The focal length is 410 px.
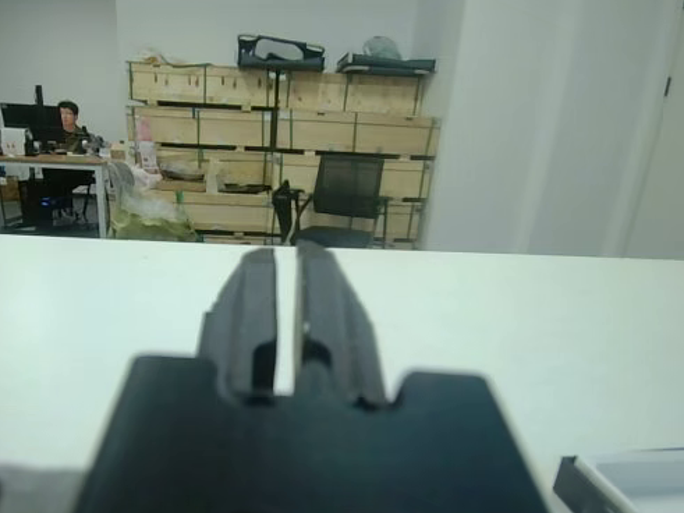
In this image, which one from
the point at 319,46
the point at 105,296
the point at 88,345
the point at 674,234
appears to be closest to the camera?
the point at 88,345

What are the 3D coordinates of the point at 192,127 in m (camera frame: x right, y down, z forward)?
(-1.214, -1.055, 3.311)

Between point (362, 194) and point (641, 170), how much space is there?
188.3 cm

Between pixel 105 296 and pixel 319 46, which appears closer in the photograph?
pixel 105 296

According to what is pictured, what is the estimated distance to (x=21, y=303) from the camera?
39.0cm

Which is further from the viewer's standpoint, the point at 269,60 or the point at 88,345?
the point at 269,60

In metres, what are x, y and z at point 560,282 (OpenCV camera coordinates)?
(0.319, 0.040, 0.652)

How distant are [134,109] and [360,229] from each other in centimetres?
208.0

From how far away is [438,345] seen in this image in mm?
399

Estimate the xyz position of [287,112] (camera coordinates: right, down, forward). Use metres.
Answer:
(-0.432, -1.132, 3.297)

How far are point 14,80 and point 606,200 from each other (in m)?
5.34

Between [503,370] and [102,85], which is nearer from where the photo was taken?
[503,370]

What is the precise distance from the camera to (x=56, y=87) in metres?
3.89

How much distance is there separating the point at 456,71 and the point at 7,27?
13.808 feet

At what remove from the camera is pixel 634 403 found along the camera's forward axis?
0.33 metres

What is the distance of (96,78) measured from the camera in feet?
12.81

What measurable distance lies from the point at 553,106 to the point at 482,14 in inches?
30.19

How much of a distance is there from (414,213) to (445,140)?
23.66 inches

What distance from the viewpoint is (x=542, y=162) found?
10.251 feet

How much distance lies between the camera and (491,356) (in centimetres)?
38.8

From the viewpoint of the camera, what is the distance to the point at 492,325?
46.0 cm

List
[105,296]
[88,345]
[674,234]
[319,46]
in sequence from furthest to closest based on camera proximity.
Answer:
[319,46], [674,234], [105,296], [88,345]

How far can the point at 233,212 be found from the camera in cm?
314.5
